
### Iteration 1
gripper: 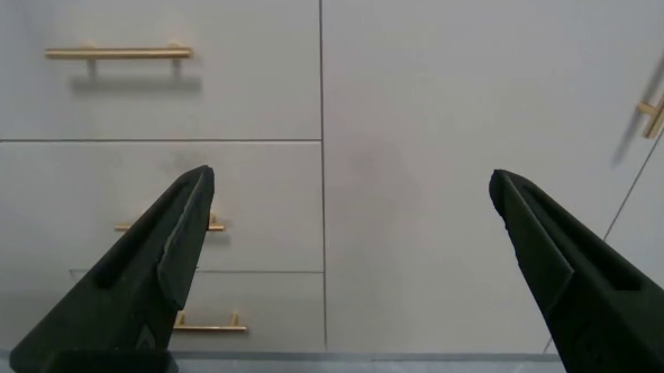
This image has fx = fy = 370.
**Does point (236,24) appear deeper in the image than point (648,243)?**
no

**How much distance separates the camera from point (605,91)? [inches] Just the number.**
16.4


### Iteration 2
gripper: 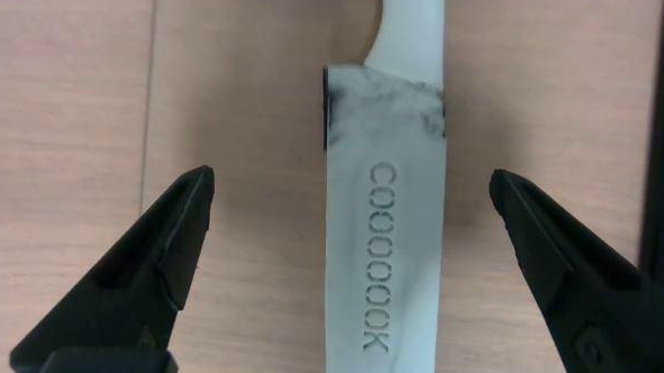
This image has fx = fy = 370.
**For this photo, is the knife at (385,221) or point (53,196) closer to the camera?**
knife at (385,221)

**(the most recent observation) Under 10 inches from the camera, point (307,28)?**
yes


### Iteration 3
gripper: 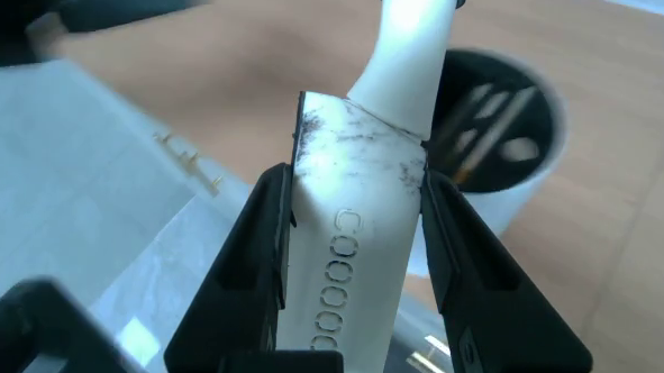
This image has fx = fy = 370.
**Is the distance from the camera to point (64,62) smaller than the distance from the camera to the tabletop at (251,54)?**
no

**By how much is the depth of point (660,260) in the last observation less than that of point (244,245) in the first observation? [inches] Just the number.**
6.8

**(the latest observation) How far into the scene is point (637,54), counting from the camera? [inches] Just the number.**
20.5

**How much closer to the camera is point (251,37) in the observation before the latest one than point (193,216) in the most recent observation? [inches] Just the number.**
49.5

